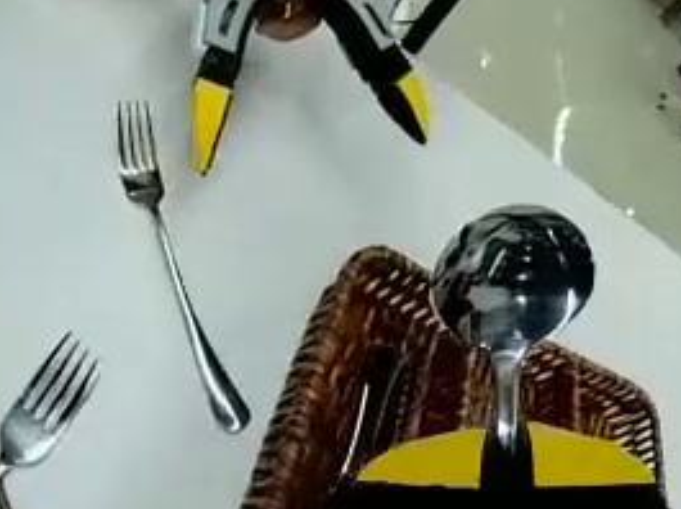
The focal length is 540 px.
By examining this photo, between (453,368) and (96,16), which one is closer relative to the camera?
(453,368)

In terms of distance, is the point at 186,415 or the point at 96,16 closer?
the point at 186,415

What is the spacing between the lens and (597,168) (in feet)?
8.09

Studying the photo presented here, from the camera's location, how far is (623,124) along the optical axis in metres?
2.94

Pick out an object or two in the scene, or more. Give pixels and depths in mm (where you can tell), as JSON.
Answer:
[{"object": "spoon", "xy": [512, 281], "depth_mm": 127}, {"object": "basket", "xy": [343, 371]}, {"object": "fork", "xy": [176, 268], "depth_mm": 300}]

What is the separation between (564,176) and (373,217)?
0.959 ft

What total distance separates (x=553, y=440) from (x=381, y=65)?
29.3cm

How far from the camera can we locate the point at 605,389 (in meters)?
0.35

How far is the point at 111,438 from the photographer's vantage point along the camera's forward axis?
9.33 inches

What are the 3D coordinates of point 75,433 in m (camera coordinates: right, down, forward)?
(-0.132, 0.086, 0.229)

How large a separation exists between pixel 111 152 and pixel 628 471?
0.32m

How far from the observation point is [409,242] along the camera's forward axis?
400mm

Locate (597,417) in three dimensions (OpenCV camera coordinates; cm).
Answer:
(18.1, 12.7, 35.8)

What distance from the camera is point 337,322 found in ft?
0.89

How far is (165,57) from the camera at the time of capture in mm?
378

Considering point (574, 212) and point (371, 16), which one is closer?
point (371, 16)

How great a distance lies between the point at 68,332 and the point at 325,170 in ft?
0.73

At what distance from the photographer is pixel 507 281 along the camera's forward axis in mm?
128
